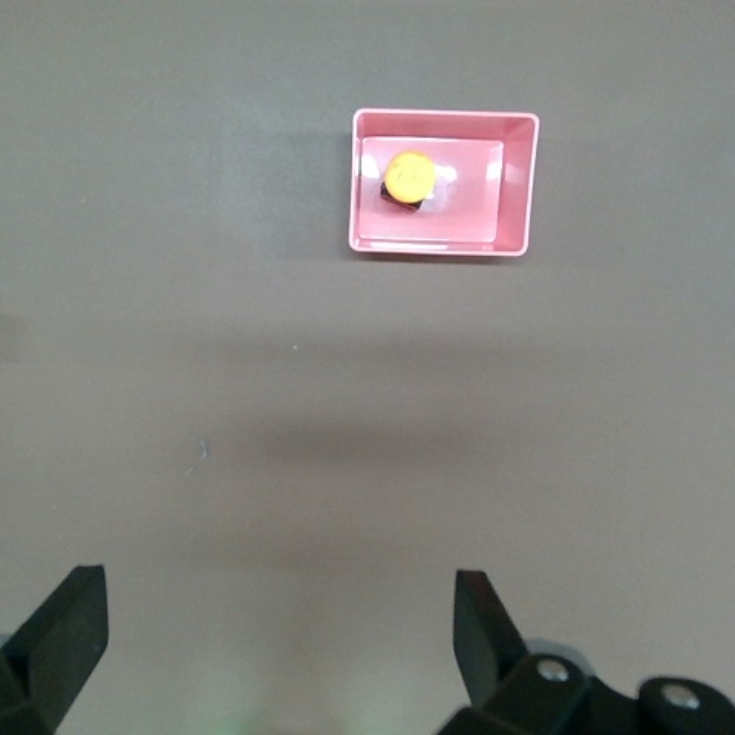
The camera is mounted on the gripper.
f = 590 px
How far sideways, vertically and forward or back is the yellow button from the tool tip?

Right 0.080 m, then up 0.175 m, then forward 0.314 m.

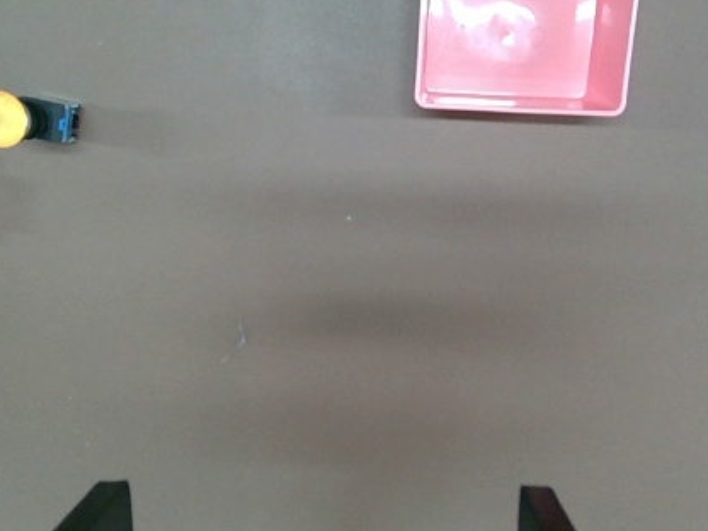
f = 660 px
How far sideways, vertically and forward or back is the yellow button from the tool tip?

Left 0.244 m, then up 0.124 m, then forward 0.307 m.

